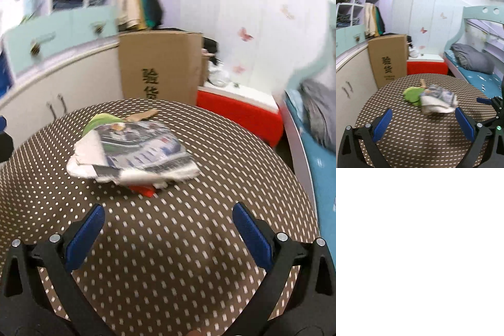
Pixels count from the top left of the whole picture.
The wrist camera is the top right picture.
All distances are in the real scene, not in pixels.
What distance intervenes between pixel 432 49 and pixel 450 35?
1.661 feet

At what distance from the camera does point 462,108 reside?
242mm

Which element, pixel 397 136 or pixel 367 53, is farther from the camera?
pixel 367 53

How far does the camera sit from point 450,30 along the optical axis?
49.07 inches

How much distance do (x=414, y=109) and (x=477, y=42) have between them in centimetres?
216.4

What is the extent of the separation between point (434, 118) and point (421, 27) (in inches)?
57.93

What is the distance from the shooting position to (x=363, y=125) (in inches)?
6.56

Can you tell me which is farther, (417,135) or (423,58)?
(423,58)

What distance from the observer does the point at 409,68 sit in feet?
4.036

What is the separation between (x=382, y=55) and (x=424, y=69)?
728 millimetres

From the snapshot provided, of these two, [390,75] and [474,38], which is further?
[474,38]

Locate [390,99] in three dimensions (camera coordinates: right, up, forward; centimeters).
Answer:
(-10.4, -5.2, 25.7)

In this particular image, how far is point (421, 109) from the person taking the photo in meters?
0.236

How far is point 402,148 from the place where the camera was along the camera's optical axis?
14.0 centimetres

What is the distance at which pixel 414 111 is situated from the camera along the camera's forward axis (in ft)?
0.760

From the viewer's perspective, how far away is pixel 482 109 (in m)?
0.232

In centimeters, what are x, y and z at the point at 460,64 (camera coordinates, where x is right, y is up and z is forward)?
(65.3, 31.7, 113.1)

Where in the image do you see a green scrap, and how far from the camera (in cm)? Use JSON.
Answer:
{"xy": [412, 95], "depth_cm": 24.3}
